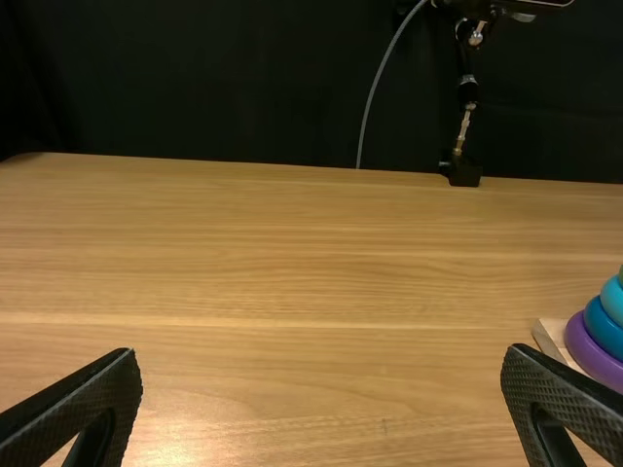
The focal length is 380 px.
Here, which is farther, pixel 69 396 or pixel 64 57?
pixel 64 57

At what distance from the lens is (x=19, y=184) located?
48.2cm

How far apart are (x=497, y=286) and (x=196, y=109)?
0.563 m

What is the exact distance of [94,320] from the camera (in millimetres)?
294

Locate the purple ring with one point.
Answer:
(589, 353)

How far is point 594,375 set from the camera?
0.255 metres

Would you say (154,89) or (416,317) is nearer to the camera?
(416,317)

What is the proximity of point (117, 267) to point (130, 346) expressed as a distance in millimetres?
106

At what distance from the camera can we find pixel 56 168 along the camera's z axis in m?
0.528

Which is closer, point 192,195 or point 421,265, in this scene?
point 421,265

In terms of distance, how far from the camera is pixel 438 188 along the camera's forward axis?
1.889 ft

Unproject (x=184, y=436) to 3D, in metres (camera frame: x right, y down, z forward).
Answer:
(-0.077, 0.120, 0.222)

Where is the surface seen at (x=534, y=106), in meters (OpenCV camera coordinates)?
(0.403, -0.229, 0.691)

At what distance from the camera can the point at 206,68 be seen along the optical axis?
2.103 feet

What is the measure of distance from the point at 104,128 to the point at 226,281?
1.661 ft

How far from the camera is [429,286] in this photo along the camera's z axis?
0.365 meters

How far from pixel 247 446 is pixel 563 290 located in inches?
13.07

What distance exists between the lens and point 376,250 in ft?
1.355
